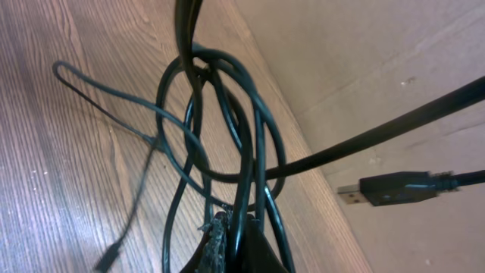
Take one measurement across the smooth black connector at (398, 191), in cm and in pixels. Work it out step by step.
True size: about 1.3 cm
Endpoints: (397, 173), (400, 203)
Size in the image = sqrt((400 - 397)^2 + (203 - 173)^2) = 30 px
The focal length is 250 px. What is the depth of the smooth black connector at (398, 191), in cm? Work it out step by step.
Depth = focal length * true size / size in the image = 250 * 1.3 / 30 = 10.8 cm
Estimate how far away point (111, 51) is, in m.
0.389
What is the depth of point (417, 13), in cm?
36.5
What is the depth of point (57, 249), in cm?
26.3
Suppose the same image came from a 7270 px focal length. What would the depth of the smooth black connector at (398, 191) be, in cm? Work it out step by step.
Depth = focal length * true size / size in the image = 7270 * 1.3 / 30 = 315.0 cm
